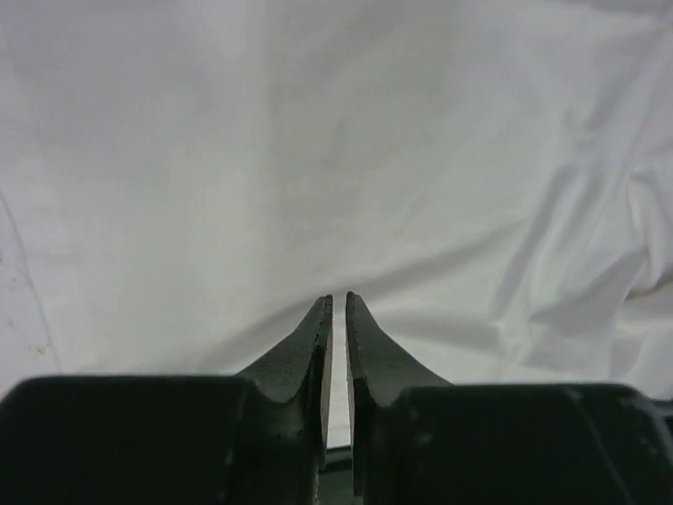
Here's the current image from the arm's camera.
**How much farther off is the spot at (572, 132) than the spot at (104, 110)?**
0.056 m.

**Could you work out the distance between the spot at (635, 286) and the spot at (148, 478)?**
0.390 m.

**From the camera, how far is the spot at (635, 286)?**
0.329 m.

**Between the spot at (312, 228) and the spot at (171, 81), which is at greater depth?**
The spot at (312, 228).

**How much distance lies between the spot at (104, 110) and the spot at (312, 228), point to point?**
0.117 m.

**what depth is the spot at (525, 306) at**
0.313 m.

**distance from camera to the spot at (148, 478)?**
0.029 m.

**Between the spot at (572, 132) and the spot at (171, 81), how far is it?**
0.219 m.

